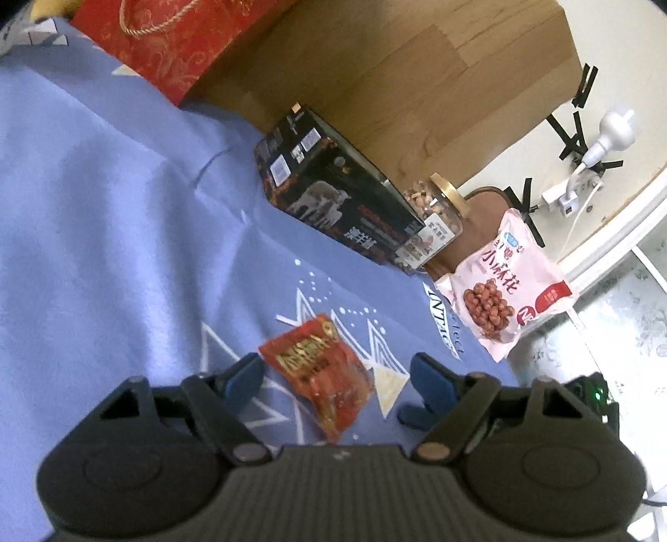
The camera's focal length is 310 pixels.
Find the distance between the point at [269, 403] and the camera. (in centimeters) A rough figure will do. Number only.
Answer: 15
Need depth of the point at [335, 64] from the camera. (in centimeters) A rough figure will do. Number only.
Answer: 35
Give the depth of the point at [125, 158] relative to the camera. (in centimeters) A rough figure will do. Number only.
Answer: 15
what is distance of the point at [230, 304] to the camera
(in centimeters) A rough figure will do. Number only.
Answer: 17
With the point at [216, 318] as zero, what's the depth of the point at [500, 307], in centimeters? A rough figure will do. Number only.
Answer: 38
What's the depth to the point at [284, 324], in centimeters? A rough figure will do. Number only.
Answer: 19
